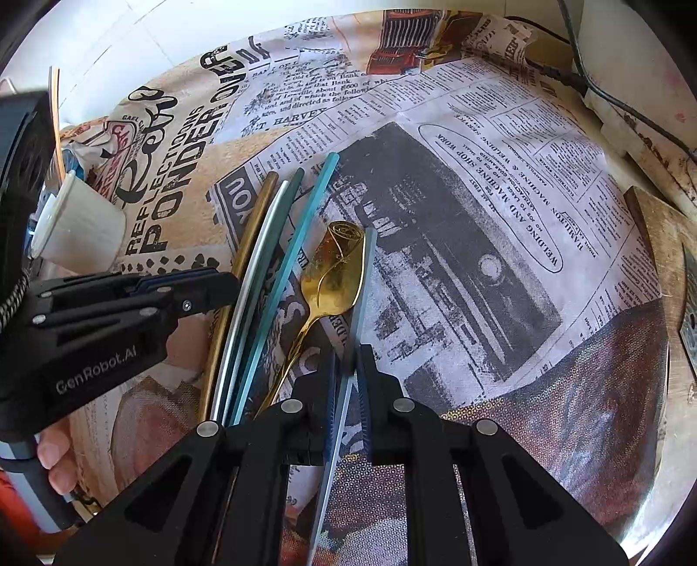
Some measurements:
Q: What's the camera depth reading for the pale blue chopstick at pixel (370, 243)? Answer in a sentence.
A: Relative to the camera, the pale blue chopstick at pixel (370, 243) sits at a depth of 14.0 centimetres.
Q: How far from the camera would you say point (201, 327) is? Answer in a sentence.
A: The z-distance from the camera to point (201, 327) is 15.3 centimetres.
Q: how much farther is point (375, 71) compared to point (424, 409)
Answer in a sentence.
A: Depth-wise, point (375, 71) exceeds point (424, 409) by 12.2 centimetres.
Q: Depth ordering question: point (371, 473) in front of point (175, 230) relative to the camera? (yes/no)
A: yes
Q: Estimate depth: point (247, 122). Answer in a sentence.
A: Measured from the camera, point (247, 122) is 20.9 centimetres away.
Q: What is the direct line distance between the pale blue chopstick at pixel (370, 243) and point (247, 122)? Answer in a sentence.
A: The Euclidean distance from the pale blue chopstick at pixel (370, 243) to point (247, 122) measures 18.2 centimetres.
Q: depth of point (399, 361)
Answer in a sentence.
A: The camera's distance to point (399, 361) comes out to 12.3 centimetres.
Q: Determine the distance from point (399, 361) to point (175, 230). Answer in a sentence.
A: From point (399, 361) to point (175, 230) it is 19.2 centimetres.
